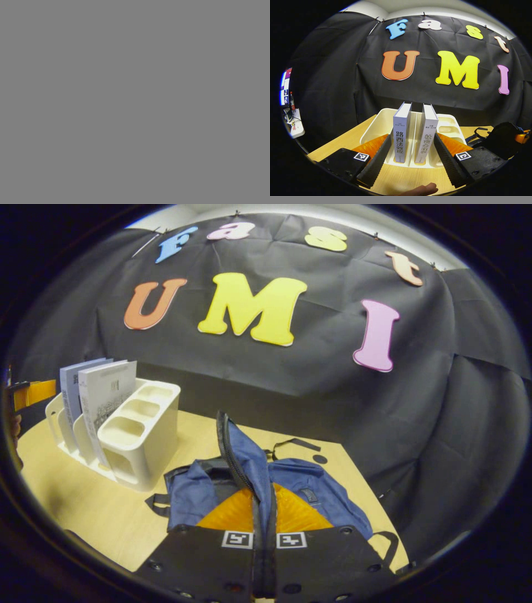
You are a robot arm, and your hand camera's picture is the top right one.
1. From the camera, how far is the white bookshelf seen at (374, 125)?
about 0.311 m
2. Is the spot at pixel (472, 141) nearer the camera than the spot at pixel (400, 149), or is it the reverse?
the spot at pixel (400, 149)
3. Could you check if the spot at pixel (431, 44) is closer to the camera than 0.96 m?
yep
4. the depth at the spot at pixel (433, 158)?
about 0.227 m
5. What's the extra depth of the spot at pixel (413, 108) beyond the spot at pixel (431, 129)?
about 0.451 m
